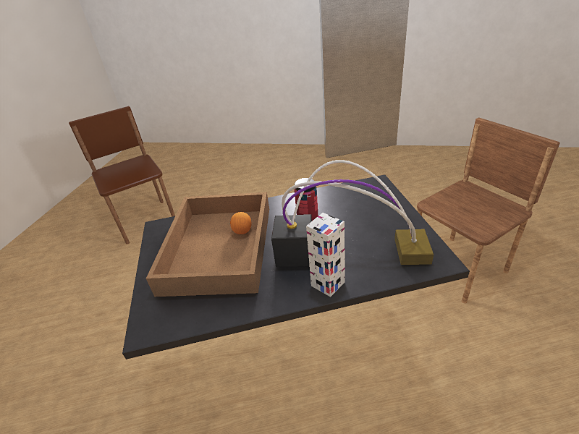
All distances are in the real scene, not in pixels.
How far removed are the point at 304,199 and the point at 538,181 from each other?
4.417 feet

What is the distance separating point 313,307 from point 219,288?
26.4cm

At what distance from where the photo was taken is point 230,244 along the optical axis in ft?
3.91

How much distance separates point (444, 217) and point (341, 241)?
1233mm

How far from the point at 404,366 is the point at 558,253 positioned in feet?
4.32

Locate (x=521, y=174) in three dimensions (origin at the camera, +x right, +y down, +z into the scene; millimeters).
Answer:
(1193, -218, 1882)

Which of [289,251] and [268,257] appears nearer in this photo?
[289,251]

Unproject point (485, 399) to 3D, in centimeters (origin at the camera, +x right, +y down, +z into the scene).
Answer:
(87.2, 81.1, 162.3)

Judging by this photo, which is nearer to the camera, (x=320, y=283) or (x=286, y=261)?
(x=320, y=283)

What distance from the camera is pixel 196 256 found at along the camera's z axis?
1.16m

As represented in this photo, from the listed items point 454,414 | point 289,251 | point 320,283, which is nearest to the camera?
point 320,283

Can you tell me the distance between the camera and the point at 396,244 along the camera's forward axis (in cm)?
111.6

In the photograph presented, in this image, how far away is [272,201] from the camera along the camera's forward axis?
54.24 inches

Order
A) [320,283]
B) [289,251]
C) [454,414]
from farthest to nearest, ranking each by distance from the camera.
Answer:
[454,414], [289,251], [320,283]

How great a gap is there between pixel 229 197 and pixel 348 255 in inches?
18.69

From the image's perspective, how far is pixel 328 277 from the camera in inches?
37.13

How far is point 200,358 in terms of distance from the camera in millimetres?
1921

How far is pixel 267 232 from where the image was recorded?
1.23 metres

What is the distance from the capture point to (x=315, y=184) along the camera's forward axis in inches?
37.43

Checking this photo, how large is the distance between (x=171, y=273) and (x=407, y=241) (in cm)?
71.1

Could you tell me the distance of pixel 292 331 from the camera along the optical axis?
6.565ft

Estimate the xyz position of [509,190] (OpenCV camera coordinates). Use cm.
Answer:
(118.7, -14.2, 197.1)

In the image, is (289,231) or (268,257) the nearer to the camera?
(289,231)
